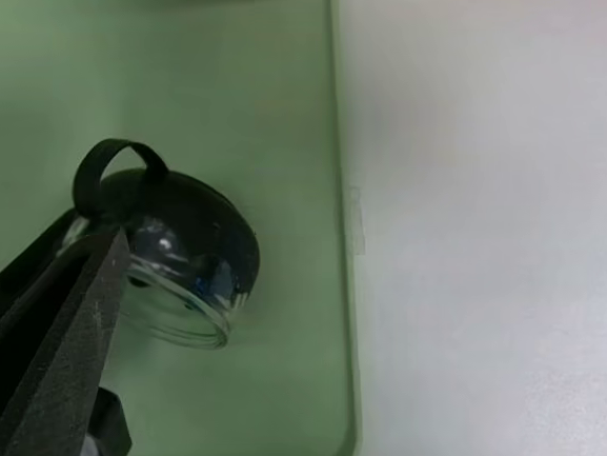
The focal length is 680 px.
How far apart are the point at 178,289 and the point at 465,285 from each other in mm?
126

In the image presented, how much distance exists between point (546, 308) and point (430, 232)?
0.061 m

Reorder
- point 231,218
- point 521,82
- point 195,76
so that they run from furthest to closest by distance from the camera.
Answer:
1. point 195,76
2. point 521,82
3. point 231,218

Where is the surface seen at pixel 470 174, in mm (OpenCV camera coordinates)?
(74, -23, 300)

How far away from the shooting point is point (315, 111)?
0.311 meters

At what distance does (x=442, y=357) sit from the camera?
304 millimetres

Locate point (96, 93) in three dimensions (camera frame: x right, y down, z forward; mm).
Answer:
(-97, -63, 331)

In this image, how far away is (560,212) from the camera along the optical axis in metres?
0.293

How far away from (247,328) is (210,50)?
129 millimetres

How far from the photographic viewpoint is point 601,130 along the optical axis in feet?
0.950

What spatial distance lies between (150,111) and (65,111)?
0.043 meters

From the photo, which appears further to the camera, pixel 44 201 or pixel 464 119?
pixel 44 201

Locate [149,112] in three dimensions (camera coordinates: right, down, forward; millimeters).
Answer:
(-71, -53, 326)

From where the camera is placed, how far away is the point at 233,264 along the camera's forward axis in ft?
0.891

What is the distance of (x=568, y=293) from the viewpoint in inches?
11.53

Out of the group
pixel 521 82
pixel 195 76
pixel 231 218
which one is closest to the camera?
pixel 231 218

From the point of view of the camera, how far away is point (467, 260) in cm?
30.1

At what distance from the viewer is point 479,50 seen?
0.299m

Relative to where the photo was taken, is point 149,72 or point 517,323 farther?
point 149,72

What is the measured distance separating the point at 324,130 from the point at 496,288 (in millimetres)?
104

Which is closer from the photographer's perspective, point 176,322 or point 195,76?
point 176,322

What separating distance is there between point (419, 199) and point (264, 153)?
0.240ft

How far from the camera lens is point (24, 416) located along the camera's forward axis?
78 mm
